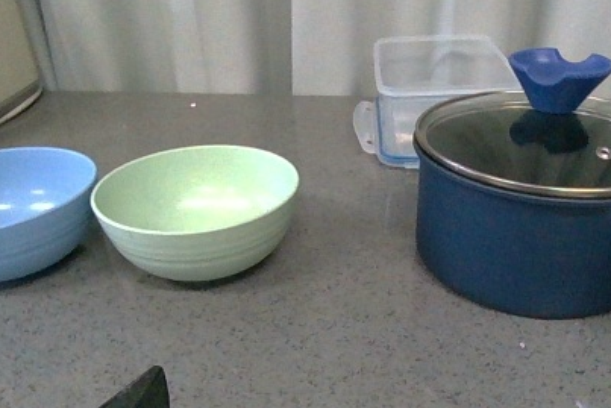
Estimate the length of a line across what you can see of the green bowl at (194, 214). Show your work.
Real size ≈ 12.4 cm
Opposite edges: (94, 213), (291, 213)
Size in pixels = 291 - 94 = 197 px
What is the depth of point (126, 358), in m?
0.337
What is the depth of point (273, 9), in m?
0.728
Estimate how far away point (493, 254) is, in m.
0.353
